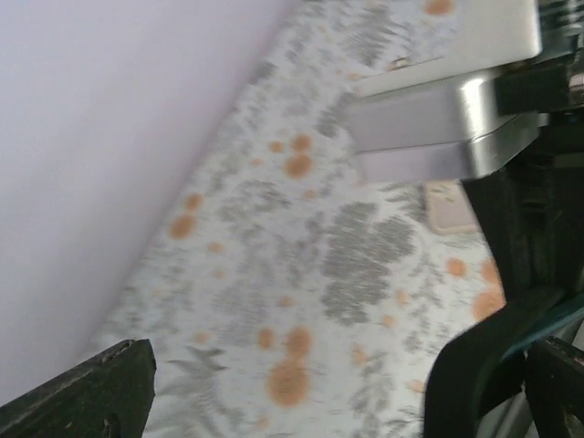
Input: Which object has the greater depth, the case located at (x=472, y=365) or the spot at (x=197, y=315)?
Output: spot at (x=197, y=315)
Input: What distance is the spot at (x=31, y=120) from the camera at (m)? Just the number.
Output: 0.410
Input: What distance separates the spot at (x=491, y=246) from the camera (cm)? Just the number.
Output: 14.9
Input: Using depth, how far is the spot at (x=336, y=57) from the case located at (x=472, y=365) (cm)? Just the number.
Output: 63.0
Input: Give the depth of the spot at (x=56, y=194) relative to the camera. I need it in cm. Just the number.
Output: 44.7
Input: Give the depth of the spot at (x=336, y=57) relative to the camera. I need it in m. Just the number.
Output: 0.638
